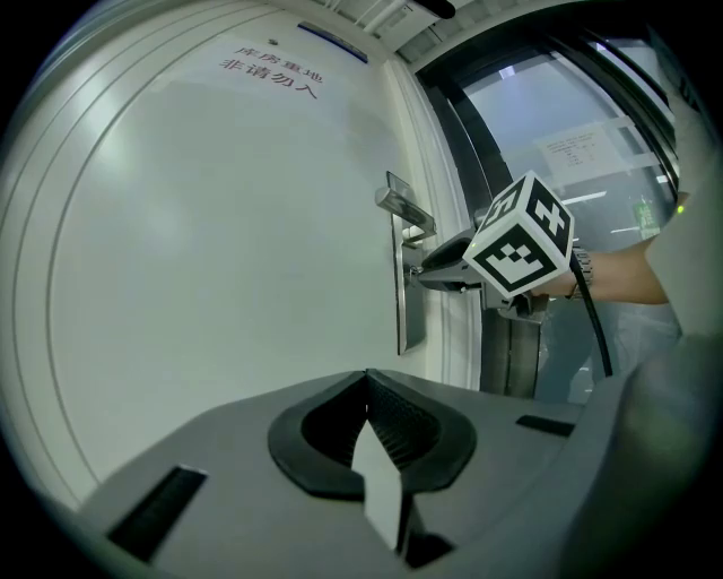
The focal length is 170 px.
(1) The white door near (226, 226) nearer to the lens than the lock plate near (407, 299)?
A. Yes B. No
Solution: A
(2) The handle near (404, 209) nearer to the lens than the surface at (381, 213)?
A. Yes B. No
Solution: A
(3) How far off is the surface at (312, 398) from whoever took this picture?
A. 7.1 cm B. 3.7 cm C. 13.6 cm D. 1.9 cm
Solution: A
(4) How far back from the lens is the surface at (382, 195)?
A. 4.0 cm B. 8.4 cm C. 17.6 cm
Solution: C
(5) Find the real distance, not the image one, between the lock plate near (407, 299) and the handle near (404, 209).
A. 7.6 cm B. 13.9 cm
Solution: B
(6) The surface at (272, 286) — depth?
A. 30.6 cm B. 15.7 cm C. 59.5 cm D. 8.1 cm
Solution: B
